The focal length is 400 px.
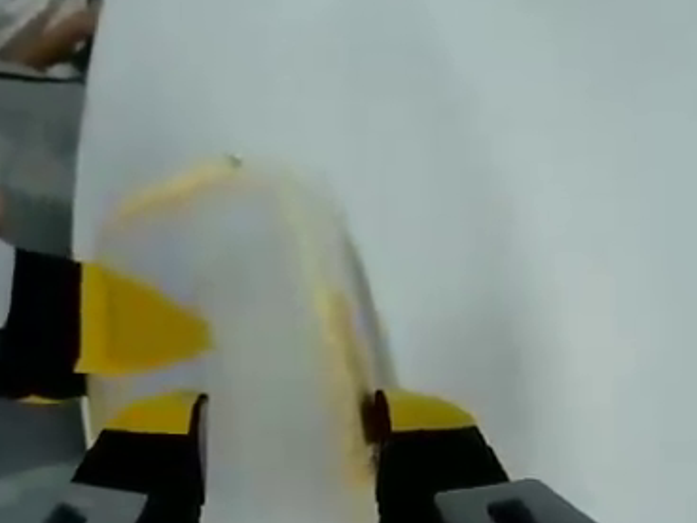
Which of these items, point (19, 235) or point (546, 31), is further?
point (19, 235)

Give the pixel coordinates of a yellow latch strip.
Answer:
[336,343]

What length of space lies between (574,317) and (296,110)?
189 millimetres

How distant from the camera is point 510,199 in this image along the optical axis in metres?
0.181

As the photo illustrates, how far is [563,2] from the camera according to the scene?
0.187m

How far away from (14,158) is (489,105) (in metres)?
0.373

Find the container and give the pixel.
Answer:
(243, 379)

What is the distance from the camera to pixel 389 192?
199 millimetres

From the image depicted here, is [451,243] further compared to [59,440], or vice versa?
[59,440]

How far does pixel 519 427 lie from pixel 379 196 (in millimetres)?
133

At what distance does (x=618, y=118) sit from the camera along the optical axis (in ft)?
0.555

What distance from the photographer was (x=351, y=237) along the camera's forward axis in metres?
0.201

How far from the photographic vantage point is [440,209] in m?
0.191

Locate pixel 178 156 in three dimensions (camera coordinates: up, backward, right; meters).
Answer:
(0.069, -0.245, -0.113)

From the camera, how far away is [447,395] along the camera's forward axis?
0.569 ft

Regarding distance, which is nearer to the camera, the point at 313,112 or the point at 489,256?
the point at 489,256

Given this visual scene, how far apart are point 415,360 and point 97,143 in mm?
296

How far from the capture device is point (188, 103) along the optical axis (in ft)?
0.831

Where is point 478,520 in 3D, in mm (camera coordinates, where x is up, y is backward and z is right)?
(-45, -57, 24)
